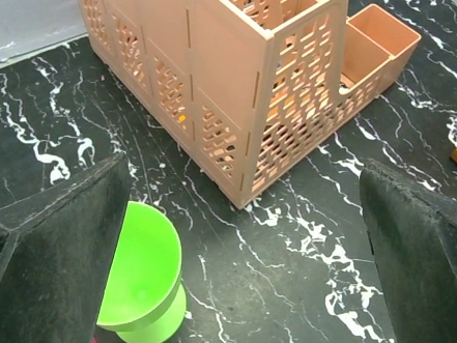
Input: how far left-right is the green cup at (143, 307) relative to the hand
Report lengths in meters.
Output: left 0.064
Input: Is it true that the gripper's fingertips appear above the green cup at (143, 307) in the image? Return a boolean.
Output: True
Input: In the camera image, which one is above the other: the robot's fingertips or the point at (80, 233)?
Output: The robot's fingertips
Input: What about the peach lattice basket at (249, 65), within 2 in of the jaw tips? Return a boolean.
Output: False
